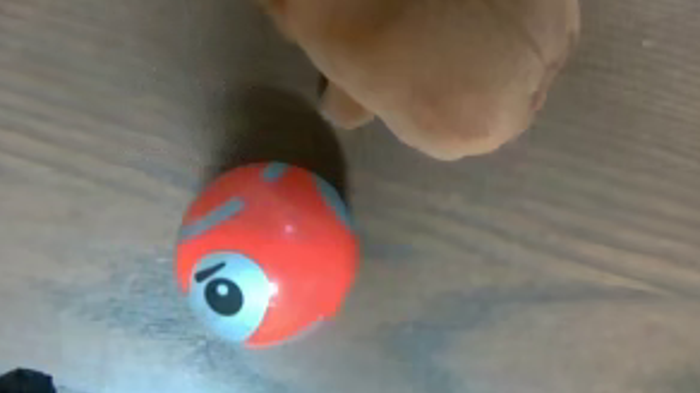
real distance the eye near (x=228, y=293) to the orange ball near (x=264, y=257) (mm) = 15
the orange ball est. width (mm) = 55
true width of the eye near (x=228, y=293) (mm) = 24
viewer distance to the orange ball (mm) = 227
